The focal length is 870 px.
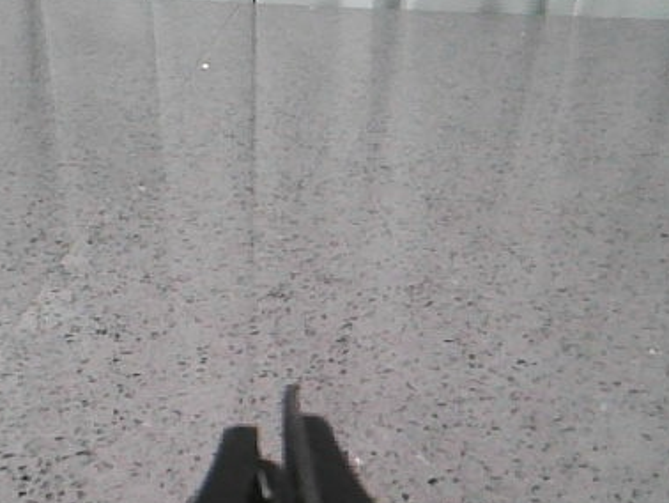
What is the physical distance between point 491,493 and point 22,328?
6.23 inches

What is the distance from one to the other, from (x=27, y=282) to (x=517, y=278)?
182 millimetres

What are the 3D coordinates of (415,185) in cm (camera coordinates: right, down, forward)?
(3.7, -3.1, 41.2)

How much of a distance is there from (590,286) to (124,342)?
172 mm

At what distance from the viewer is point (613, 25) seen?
72.7 cm

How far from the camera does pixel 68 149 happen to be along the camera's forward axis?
0.429 m

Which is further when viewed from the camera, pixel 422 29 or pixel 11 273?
pixel 422 29

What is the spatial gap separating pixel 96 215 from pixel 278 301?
0.104 m

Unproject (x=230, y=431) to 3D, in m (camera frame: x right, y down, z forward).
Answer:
(-0.013, 0.023, 0.111)

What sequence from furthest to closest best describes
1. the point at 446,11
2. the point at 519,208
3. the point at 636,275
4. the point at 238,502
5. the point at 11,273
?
the point at 446,11 → the point at 519,208 → the point at 636,275 → the point at 11,273 → the point at 238,502

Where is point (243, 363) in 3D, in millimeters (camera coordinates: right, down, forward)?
(-29, 36, 274)

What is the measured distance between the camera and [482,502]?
0.747 feet

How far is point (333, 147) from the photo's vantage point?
45.0cm

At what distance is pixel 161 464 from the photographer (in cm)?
23.1

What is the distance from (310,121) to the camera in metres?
0.485

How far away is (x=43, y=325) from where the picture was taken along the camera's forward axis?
287 mm

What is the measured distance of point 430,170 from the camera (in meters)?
0.429

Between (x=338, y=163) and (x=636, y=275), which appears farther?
(x=338, y=163)

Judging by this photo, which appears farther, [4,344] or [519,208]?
[519,208]

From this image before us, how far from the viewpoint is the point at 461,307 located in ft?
1.027

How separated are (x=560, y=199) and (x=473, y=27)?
1.092 ft

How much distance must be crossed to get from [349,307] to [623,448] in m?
0.101

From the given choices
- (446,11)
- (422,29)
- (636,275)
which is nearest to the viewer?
(636,275)
